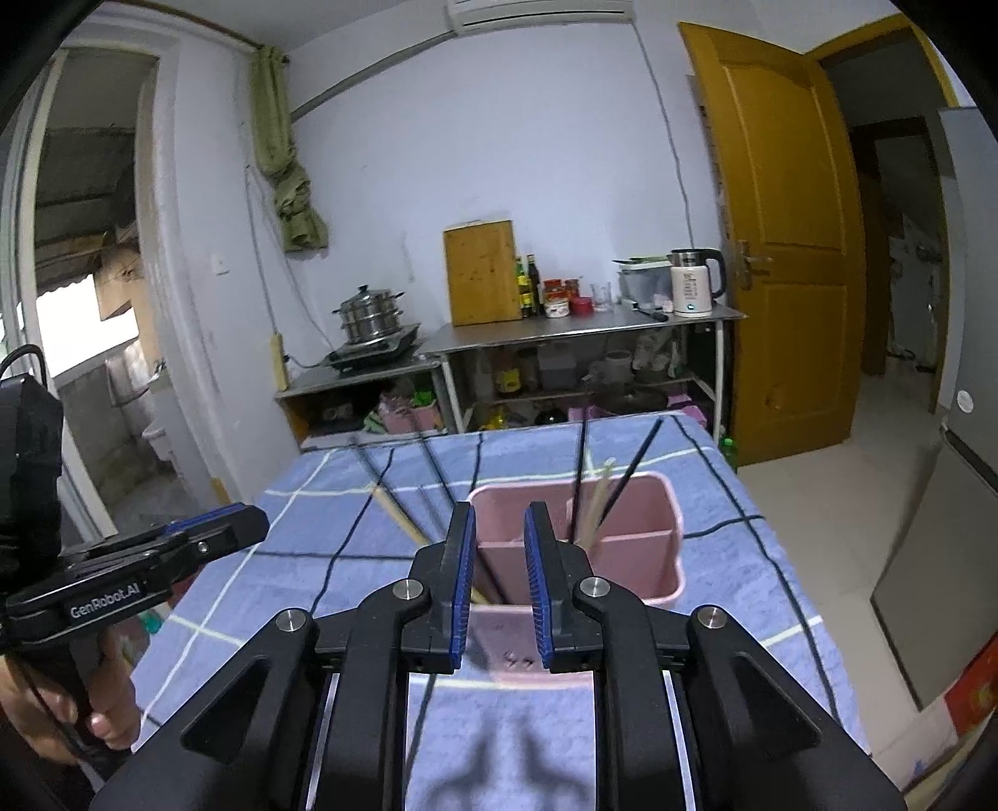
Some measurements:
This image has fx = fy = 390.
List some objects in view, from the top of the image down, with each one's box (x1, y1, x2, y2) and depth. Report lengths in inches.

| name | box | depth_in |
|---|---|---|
| wooden cutting board | [443, 220, 521, 326] | 60.3 |
| white electric kettle | [669, 248, 726, 317] | 44.3 |
| clear plastic container | [538, 341, 578, 391] | 62.7 |
| dark glass bottle | [720, 437, 739, 472] | 51.3 |

